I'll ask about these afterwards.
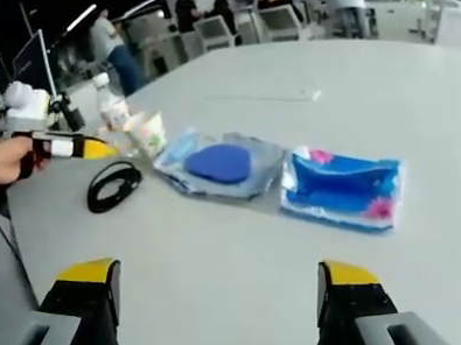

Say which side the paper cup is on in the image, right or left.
left
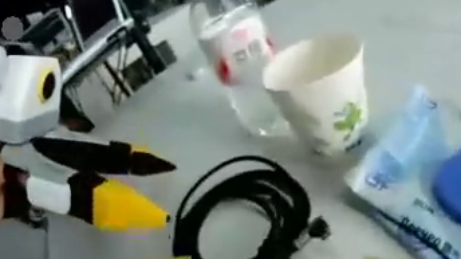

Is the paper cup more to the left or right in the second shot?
right
